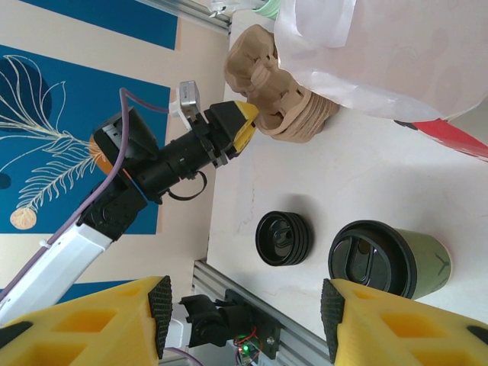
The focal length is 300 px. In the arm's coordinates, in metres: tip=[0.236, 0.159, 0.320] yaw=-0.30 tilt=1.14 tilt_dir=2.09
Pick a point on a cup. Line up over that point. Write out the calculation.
Cup: at (406, 263)
Where the gripper would land: right of the image
Offset right in the image ≈ -0.068 m
Offset up in the image ≈ -0.001 m
Image right, in the arm's axes = (cos(yaw), sin(yaw)) = (cos(-0.30), sin(-0.30)) = (0.955, -0.296)
Image up, in the arm's axes = (-sin(yaw), cos(yaw)) = (0.296, 0.955)
Move = offset right × image right + offset up × image up = -0.068 × (0.955, -0.296) + (-0.001) × (0.296, 0.955) = (-0.065, 0.019) m
Target = tip + move = (0.236, 0.159) + (-0.065, 0.019) = (0.171, 0.178) m
Length of the move = √((-0.065)² + 0.019²) = 0.068 m
Lined up already (within 0.02 m)? 0.068 ≥ 0.02, so no
